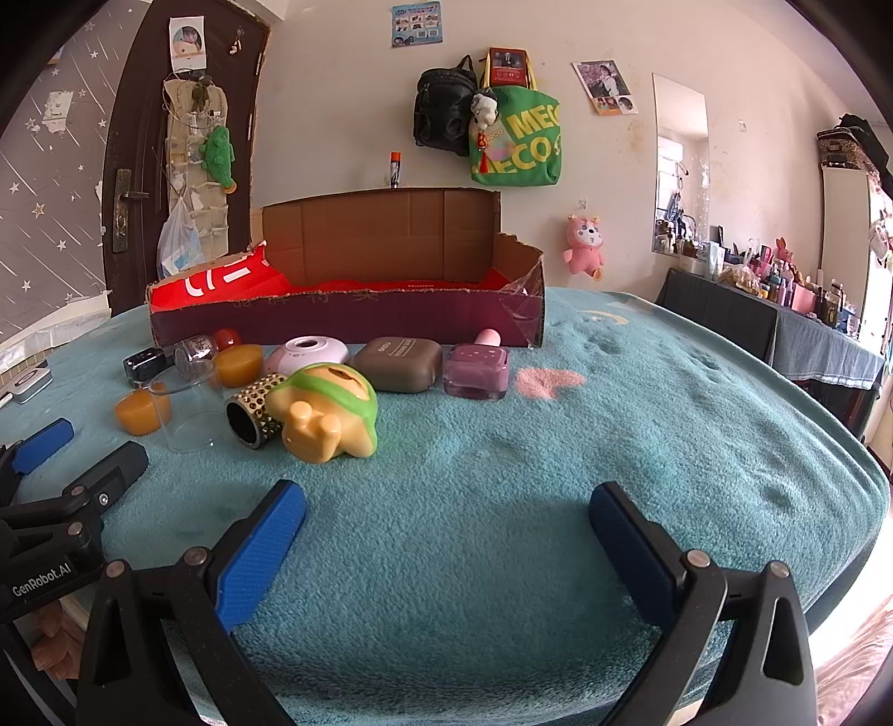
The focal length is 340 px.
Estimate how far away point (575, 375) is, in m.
0.208
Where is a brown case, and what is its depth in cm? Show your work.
Location: (392, 364)
Opposite edges: (352, 361), (440, 367)
Span in the image = √((440 - 352)² + (367 - 361)²) = 88 px
Actual span ≈ 4.9 cm
Distance from the camera = focal length × actual span / span in the image = 340 × 4.9 / 88 = 18.9 cm
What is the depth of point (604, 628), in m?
0.066
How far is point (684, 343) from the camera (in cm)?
29.5
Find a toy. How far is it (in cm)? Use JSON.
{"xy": [327, 406], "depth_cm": 11.7}
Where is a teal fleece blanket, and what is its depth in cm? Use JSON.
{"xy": [447, 583], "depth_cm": 8.3}
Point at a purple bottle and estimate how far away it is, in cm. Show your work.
Location: (475, 371)
Opposite edges: (443, 364), (508, 364)
Span in the image = 508 - 443 = 65 px
Actual span ≈ 3.4 cm
Distance from the camera = focal length × actual span / span in the image = 340 × 3.4 / 65 = 17.8 cm
